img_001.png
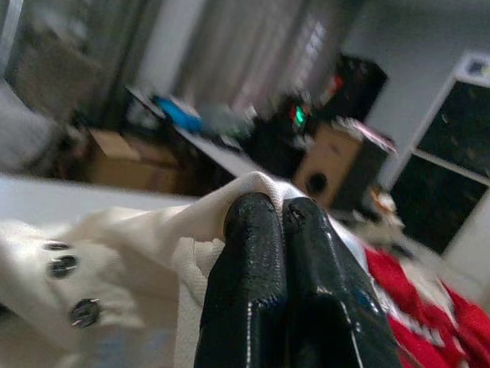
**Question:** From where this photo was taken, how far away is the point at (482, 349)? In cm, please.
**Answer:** 48.1 centimetres.

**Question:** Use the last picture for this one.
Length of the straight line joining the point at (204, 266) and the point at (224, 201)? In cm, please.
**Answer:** 1.9 centimetres.

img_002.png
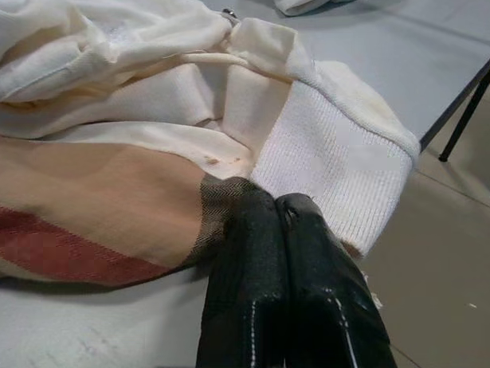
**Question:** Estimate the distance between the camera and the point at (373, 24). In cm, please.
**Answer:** 23.6 centimetres.

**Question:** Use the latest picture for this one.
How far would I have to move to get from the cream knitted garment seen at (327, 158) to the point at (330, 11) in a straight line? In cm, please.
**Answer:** 19.5 centimetres.

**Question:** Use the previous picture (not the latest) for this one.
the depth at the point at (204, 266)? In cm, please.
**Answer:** 9.4 centimetres.

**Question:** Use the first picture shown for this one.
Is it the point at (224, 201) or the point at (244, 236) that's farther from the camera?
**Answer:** The point at (224, 201).

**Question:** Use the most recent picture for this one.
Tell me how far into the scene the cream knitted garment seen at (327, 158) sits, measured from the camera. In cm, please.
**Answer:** 11.2 centimetres.

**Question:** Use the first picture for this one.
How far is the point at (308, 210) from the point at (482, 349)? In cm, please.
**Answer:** 57.6 centimetres.

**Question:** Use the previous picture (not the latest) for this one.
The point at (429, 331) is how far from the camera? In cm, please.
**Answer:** 52.4 centimetres.

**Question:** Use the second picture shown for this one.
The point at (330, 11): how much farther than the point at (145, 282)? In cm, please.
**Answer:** 15.3 centimetres.

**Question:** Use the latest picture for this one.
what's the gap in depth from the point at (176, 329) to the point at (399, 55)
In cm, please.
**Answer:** 11.1 centimetres.

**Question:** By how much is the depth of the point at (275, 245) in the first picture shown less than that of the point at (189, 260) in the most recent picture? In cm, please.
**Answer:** 3.2 centimetres.

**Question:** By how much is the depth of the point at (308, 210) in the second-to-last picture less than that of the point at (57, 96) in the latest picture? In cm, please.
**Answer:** 4.4 centimetres.

